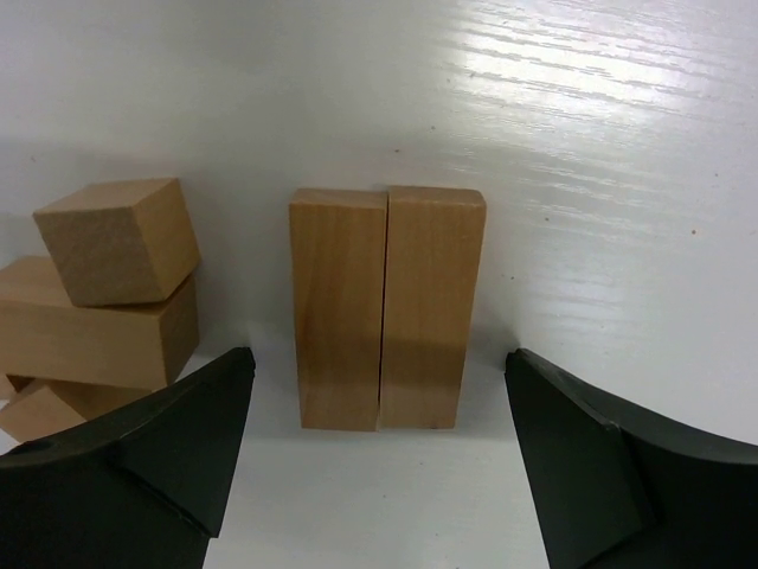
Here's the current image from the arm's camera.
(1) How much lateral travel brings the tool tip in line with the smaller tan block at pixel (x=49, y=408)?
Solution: Left 10cm.
